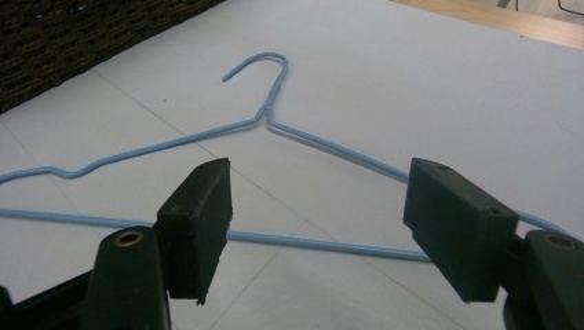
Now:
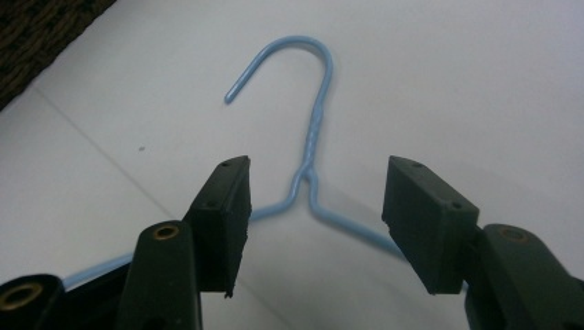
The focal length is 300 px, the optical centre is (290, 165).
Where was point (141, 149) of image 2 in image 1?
[164, 100]
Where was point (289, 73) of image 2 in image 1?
[263, 69]
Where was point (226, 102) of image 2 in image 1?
[223, 81]
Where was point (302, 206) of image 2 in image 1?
[263, 126]
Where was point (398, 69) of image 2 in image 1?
[325, 69]
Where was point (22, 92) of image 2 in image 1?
[84, 72]
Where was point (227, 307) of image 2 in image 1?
hidden
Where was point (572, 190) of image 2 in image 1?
[411, 119]
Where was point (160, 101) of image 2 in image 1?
[180, 79]
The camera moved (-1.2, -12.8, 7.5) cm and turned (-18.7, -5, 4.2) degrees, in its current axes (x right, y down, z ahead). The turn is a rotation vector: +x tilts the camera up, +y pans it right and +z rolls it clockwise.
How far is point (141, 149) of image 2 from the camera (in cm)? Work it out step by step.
Same point in image 1: (164, 100)
Lens distortion: small
Corrected for the turn = (164, 100) rotated by (18.7, 5, -4.2) degrees = (171, 0)
Shift in y = 0 - 149 = -149 px
Pixels from centre = 0 - 165 = -165 px
Depth = (focal length * move down - pixels from centre * move ahead) / shift = (300 * (-12.8) - (-165) * 7.5) / (-149) = (-3840 - (-1237.5)) / (-149) = -2602.5 / (-149) = 17.5 cm
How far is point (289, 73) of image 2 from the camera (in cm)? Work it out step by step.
Same point in image 1: (263, 69)
Lens distortion: small
Corrected for the turn = (263, 69) rotated by (18.7, 5, -4.2) degrees = (275, -54)
Shift in y = -54 - 73 = -127 px
Pixels from centre = -54 - 165 = -219 px
Depth = (focal length * move down - pixels from centre * move ahead) / shift = (300 * (-12.8) - (-219) * 7.5) / (-127) = (-3840 - (-1642.5)) / (-127) = -2197.5 / (-127) = 17.3 cm
